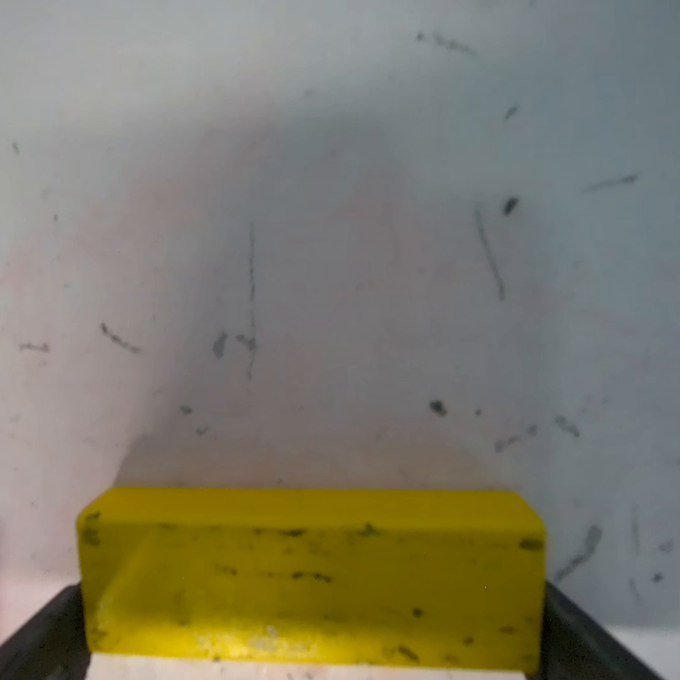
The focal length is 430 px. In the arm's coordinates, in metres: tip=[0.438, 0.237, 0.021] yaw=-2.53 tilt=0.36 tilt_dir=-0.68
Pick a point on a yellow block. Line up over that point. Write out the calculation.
Yellow block: pixel (310, 580)
Where the gripper would land: (294, 599)
Error right in the picture: about 0.004 m
Error up in the picture: about 0.012 m
Picture right, in the arm's axes = (cos(yaw), sin(yaw)) = (cos(-2.53), sin(-2.53)) = (-0.819, -0.574)
Picture up, in the arm's axes = (-sin(yaw), cos(yaw)) = (0.574, -0.819)
Move = error right * picture right + error up * picture up = 0.004 * (-0.819, -0.574) + 0.012 * (0.574, -0.819) = (0.004, -0.012) m
Target = tip + move = (0.438, 0.237) + (0.004, -0.012) = (0.442, 0.225) m
Distance to move = sqrt(0.004^2 + (-0.012)^2) = 0.013 m
Lined up to begin with (within 0.02 m)? 0.013 < 0.02, so yes
